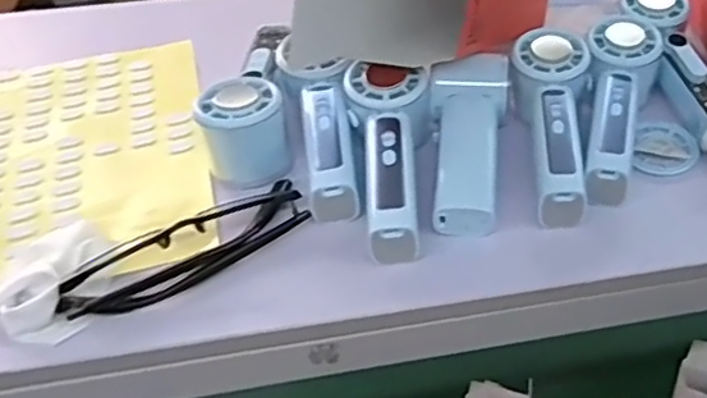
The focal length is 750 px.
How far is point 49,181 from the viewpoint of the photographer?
57.7 cm

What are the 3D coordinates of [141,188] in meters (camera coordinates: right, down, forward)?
(-0.144, -0.009, 0.567)

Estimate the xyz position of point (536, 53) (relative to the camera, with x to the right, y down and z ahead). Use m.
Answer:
(0.135, -0.107, 0.528)

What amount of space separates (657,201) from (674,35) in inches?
5.60

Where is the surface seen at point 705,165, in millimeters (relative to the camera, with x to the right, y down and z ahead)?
(252, -23, 499)

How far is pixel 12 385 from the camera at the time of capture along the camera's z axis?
47.4cm

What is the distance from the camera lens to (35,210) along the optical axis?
55.7cm

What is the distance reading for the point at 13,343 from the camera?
47.7cm

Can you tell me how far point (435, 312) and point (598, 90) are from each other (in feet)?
0.67

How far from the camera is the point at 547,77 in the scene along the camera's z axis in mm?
511

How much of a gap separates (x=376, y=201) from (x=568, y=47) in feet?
0.61

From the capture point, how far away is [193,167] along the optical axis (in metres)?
0.57

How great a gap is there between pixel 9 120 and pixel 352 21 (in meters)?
0.30

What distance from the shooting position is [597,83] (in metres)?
0.53

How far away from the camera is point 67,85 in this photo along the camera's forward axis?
65.5 centimetres

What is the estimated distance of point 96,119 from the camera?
0.62 metres

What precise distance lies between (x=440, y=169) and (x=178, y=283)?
179 millimetres

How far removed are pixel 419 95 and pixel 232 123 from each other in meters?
0.13
